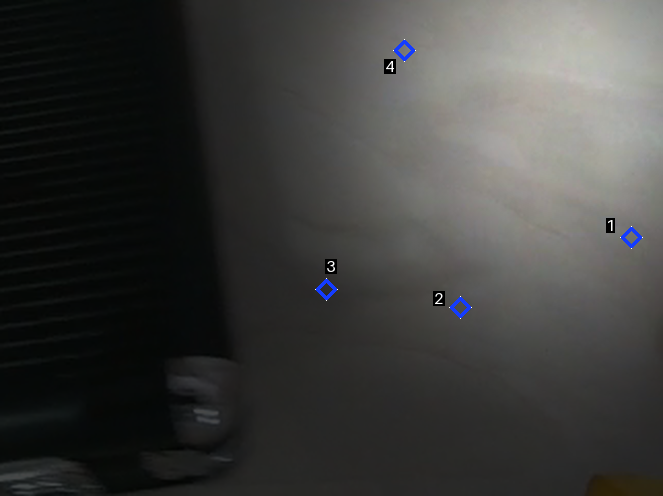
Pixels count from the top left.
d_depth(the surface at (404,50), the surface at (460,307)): 0.052 meters
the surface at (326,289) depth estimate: 0.274 meters
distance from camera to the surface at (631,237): 0.291 meters
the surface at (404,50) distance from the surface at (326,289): 0.111 meters
